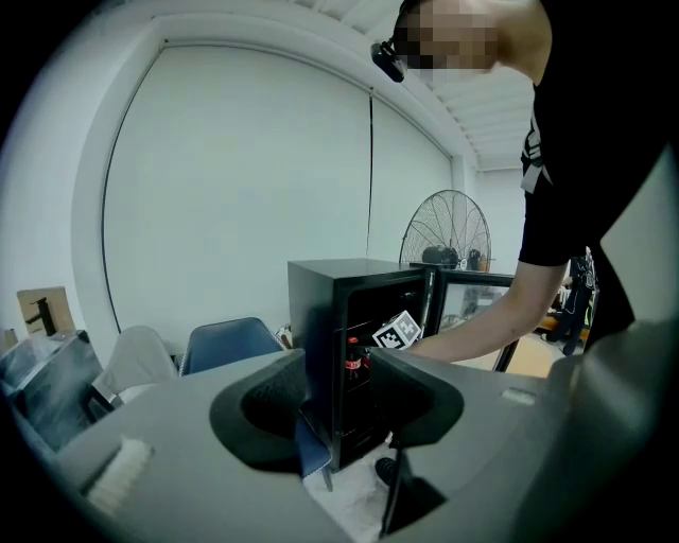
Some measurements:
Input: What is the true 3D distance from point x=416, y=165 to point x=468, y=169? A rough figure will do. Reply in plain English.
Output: Close to 1445 millimetres.
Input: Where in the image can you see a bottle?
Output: x=351, y=354
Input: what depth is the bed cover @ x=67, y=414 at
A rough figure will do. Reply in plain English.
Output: The camera can't see the bed cover from here.
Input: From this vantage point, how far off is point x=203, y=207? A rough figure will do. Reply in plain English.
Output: That's 622 millimetres.
